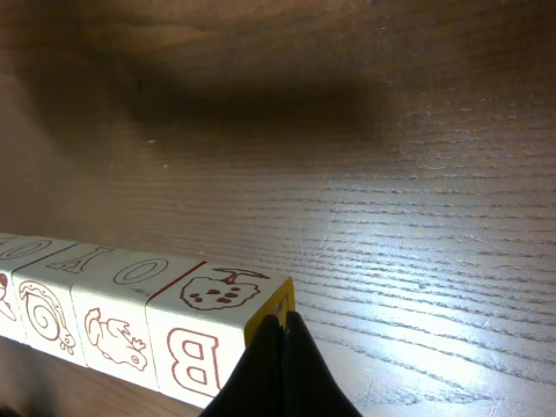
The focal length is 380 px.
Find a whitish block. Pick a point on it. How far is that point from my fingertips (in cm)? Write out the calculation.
Where the fingertips would meet: at (270, 345), depth ≈ 9.5 cm
Whitish block: at (206, 313), depth ≈ 9.7 cm
Forward = object depth − fingertip depth = 9.7 − 9.5 = 0.2 cm
Right of the fingertips ≈ -1.6 cm
Down from the fingertips ≈ -0.7 cm
Distance = √(forward² + right² + down²) = √(0.2² + (-1.6)² + (-0.7)²) = 1.8 cm
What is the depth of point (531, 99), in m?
0.135
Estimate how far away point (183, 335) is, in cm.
9.9
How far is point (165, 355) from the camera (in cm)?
10.4
